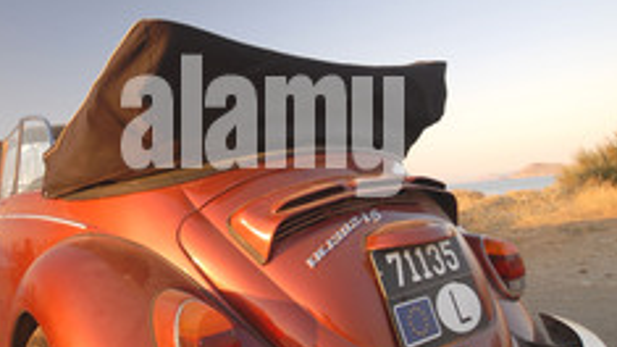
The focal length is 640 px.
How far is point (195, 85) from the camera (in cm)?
184.6
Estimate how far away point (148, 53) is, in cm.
175.7
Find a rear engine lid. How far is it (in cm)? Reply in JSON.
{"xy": [358, 295], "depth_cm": 157.7}
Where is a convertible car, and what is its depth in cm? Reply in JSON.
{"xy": [248, 332], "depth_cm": 151.0}
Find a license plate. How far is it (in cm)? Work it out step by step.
Pixel: (429, 295)
Edges: (410, 245), (447, 343)
Size in pixels = √((447 - 410)² + (343 - 245)²) = 105 px
True size ≈ 27.5 cm
Distance from the camera = focal length · true size / size in pixels = 640 · 27.5 / 105 = 167.6 cm
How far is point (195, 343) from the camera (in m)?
1.38
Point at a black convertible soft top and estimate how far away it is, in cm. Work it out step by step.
Pixel: (187, 85)
Edges: (61, 132), (445, 69)
Size in pixels = √((445 - 61)² + (132 - 69)²) = 389 px
True size ≈ 112.1 cm
Distance from the camera = focal length · true size / size in pixels = 640 · 112.1 / 389 = 184.4 cm
